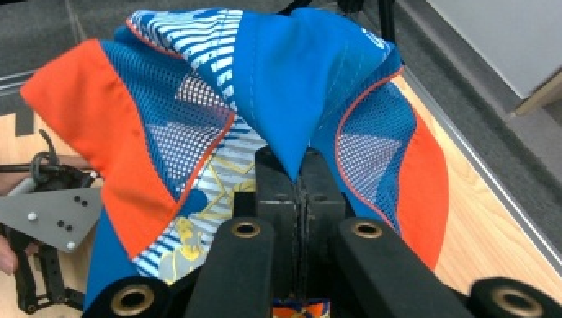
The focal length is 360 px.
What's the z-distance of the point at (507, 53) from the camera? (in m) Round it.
1.4
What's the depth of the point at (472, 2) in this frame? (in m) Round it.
1.4
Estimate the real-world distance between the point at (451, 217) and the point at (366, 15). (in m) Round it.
1.4
